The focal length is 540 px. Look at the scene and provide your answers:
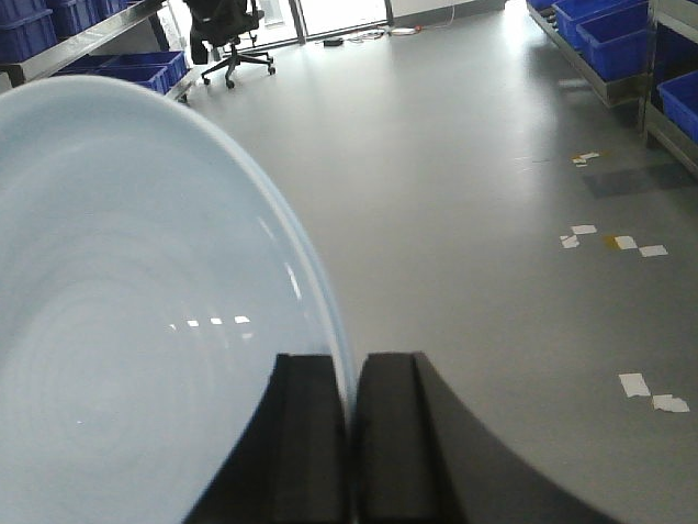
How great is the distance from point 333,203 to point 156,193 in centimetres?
213.7

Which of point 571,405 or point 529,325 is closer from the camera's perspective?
point 571,405

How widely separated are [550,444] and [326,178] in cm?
164.7

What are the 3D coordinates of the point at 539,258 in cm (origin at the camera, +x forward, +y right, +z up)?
(171.2, 59.9, 1.1)

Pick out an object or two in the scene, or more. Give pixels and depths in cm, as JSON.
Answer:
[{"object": "large pale blue-white plate", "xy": [128, 327], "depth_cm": 21.7}]

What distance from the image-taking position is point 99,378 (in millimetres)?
226

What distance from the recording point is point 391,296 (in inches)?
67.62

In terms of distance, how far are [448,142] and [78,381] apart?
2.509 meters

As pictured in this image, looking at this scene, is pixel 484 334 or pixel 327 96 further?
pixel 327 96

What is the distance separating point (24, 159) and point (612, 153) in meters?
2.322

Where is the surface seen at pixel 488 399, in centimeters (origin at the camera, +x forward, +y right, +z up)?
(132.3, 33.7, -33.0)

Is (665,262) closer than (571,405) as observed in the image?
No

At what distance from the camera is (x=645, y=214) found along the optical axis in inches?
70.06

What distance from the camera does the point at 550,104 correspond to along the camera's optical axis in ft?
8.791

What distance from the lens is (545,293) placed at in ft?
5.176

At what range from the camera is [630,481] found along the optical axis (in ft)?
3.591

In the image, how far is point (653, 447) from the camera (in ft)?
3.740

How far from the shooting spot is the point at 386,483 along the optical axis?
0.082 meters
